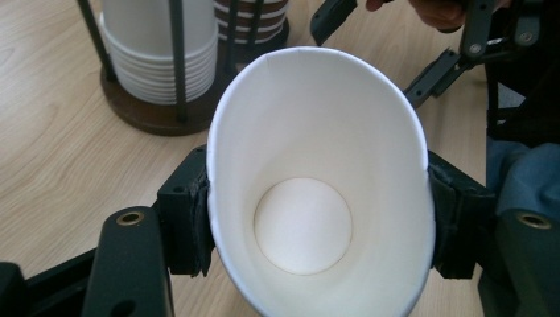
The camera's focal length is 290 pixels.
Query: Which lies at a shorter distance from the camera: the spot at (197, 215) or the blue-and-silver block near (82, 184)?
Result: Not in frame.
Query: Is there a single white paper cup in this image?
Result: Yes.
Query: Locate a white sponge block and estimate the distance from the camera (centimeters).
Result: Not visible.
